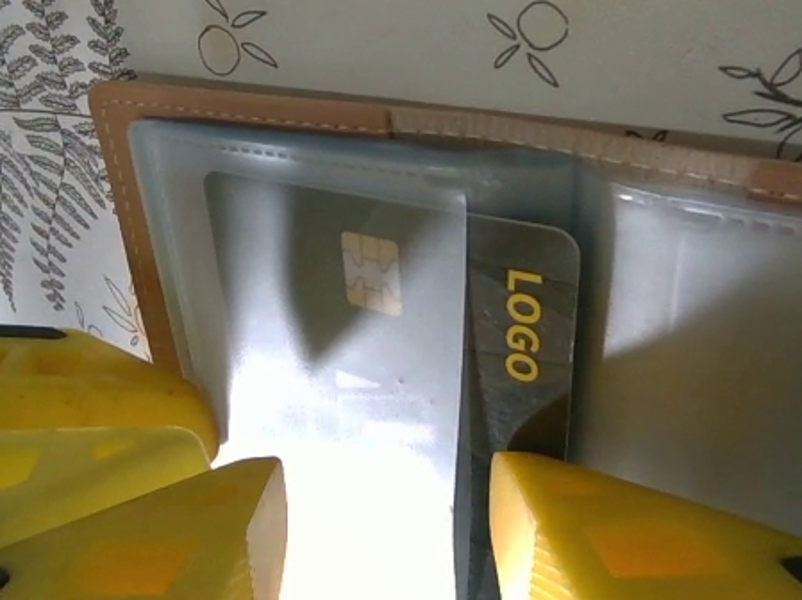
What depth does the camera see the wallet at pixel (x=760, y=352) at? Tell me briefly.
Depth: 7.5 centimetres.
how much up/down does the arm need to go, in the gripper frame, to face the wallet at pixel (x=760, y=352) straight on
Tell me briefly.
Estimate: 2.7 centimetres up.
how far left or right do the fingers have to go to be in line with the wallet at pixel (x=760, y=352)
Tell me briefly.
Approximately 4.0 centimetres to the right.
